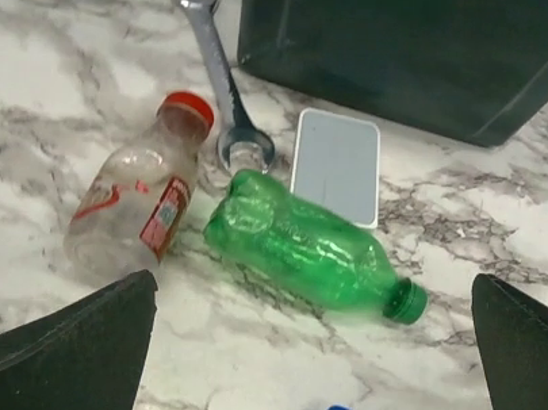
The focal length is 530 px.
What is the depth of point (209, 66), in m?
0.46
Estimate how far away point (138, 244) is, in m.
0.31
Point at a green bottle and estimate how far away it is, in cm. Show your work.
Position in the image: (322, 259)
Opposite edges: (221, 202), (420, 313)
Apparent size = √((420 - 221)² + (313 - 202)²) = 228 px
Actual size ≈ 15.8 cm
Depth = focal length × actual size / apparent size = 530 × 15.8 / 228 = 36.7 cm
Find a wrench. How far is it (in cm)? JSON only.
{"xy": [199, 6], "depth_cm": 48.6}
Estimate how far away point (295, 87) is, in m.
0.47
